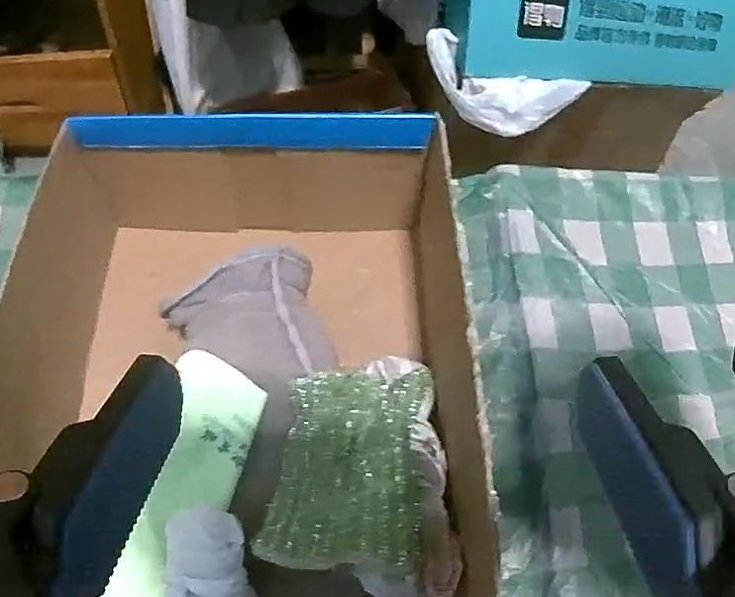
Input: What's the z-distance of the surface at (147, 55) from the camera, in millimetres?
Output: Approx. 787 mm.
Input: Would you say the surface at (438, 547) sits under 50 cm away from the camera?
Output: Yep.
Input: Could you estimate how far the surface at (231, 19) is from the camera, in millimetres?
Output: Approx. 555 mm.
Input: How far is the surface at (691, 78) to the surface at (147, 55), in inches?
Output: Approx. 28.8 in.
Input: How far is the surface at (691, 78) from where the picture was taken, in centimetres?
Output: Approx. 58.7 cm.
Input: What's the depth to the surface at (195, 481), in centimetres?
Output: Approx. 28.8 cm.
